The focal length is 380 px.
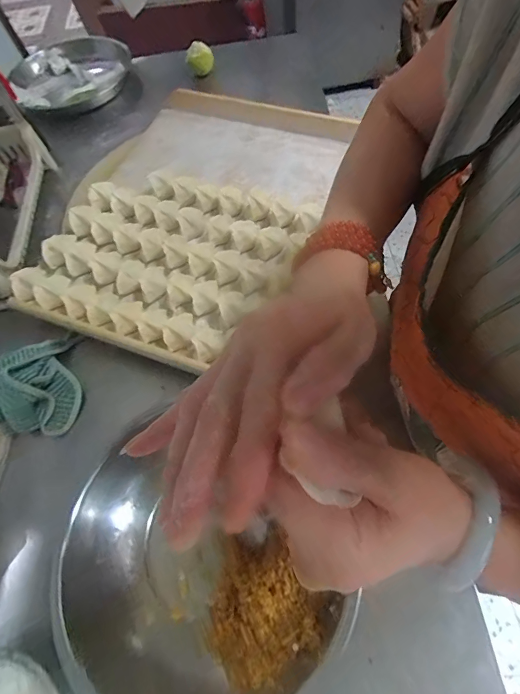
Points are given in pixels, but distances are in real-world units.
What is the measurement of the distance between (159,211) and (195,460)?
515 millimetres

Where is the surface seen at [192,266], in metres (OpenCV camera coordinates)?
(-0.095, -0.117, 0.547)

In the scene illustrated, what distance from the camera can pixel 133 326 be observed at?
0.530 meters

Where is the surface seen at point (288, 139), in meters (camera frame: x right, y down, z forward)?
(0.053, -0.388, 0.677)

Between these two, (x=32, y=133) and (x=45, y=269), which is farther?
(x=32, y=133)

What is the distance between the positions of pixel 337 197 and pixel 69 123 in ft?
2.590

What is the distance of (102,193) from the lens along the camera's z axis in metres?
0.619

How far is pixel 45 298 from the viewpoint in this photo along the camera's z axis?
0.559 meters

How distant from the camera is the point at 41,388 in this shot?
53.5 centimetres

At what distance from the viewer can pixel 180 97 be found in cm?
71.7

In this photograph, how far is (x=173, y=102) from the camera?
715 mm

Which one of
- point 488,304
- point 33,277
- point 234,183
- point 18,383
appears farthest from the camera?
point 234,183

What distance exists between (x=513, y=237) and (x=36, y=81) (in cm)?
115.0

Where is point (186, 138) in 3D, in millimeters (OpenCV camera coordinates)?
(-139, -400, 708)

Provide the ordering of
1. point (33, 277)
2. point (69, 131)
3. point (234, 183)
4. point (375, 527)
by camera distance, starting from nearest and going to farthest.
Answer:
point (375, 527) < point (33, 277) < point (234, 183) < point (69, 131)

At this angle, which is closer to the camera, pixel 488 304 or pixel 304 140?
pixel 488 304

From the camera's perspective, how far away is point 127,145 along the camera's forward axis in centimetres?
70.6

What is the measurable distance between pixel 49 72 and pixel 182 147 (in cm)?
52.4

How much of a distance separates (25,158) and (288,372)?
0.839 metres

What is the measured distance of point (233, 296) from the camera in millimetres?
514

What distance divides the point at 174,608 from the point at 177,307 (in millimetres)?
356

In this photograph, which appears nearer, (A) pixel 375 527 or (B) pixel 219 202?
(A) pixel 375 527

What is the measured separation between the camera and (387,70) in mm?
2029
